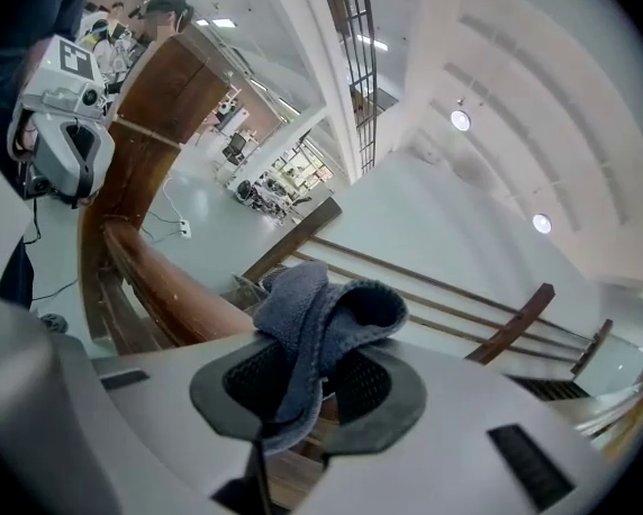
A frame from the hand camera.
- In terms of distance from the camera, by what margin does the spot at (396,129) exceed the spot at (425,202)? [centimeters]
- around 291 centimetres
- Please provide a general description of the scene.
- The view looks into a bright, white-walled interior with brown wooden furniture or railings and lights on the ceiling. In the foreground, a dark gripper is positioned at a crumpled blue-grey cloth. Another device with a pale casing is visible at the upper left, near a person.
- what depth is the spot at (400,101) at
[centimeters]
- around 312 centimetres
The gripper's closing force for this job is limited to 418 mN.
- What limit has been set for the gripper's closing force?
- 418 mN
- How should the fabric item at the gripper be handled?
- It should be held firmly by a gathered fold so that the soft material does not slip from the jaws.
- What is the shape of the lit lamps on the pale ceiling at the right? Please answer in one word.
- Round
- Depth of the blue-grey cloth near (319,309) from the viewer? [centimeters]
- around 9 centimetres
